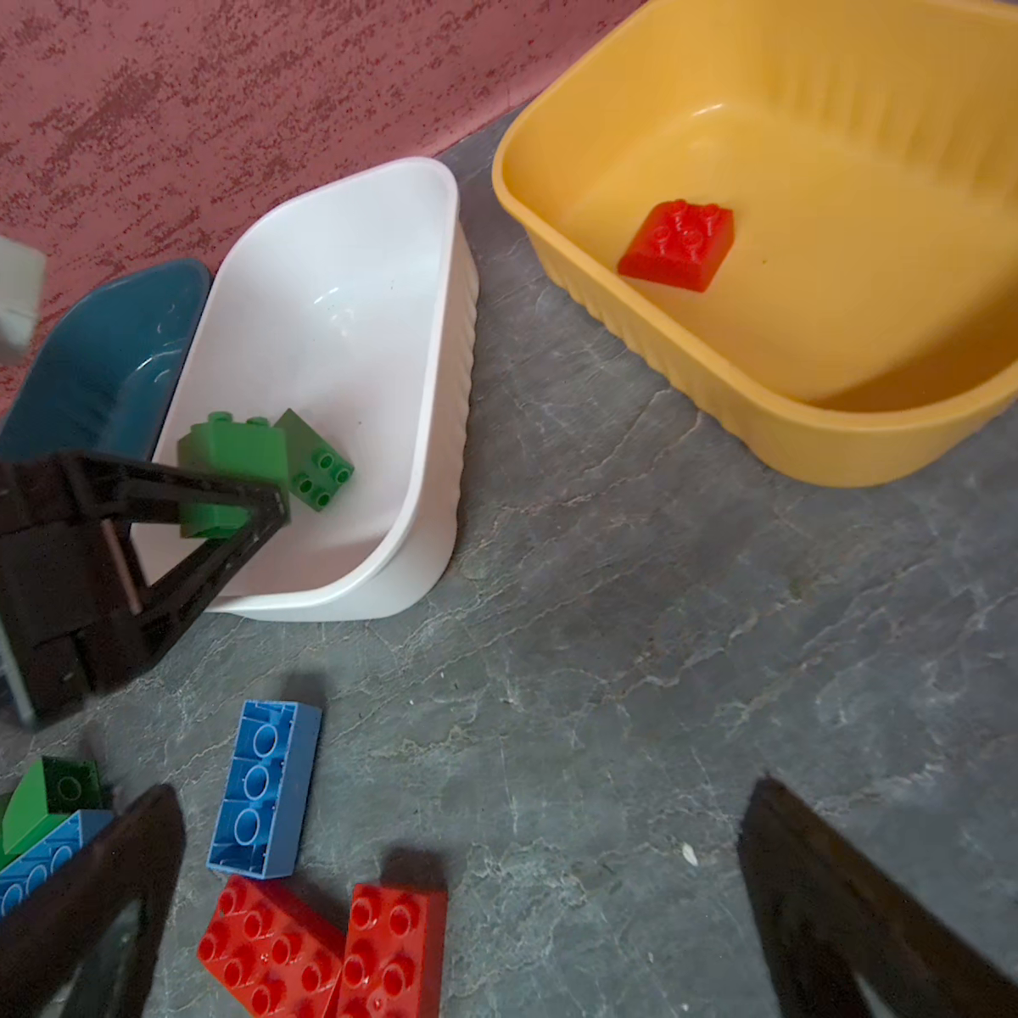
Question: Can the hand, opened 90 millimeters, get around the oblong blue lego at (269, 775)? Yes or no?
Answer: yes

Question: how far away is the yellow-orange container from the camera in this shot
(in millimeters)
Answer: approximately 239 millimeters

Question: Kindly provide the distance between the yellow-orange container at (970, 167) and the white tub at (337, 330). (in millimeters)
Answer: approximately 330 millimeters

